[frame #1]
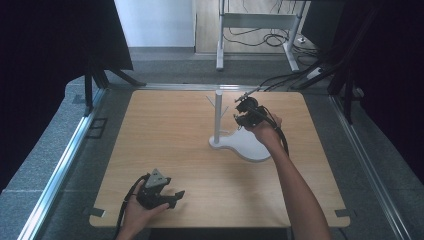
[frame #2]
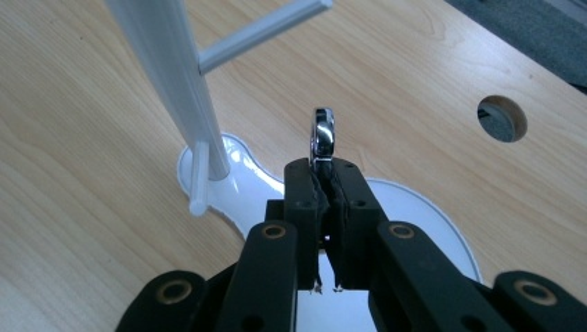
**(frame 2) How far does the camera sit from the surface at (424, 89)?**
about 285 millimetres

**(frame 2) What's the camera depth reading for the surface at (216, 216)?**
about 230 millimetres

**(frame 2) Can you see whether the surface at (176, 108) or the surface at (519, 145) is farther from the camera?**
the surface at (519, 145)

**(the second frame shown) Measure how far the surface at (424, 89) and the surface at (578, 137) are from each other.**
about 154 millimetres

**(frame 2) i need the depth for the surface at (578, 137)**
about 285 millimetres

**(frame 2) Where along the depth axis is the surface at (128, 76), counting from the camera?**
about 258 millimetres

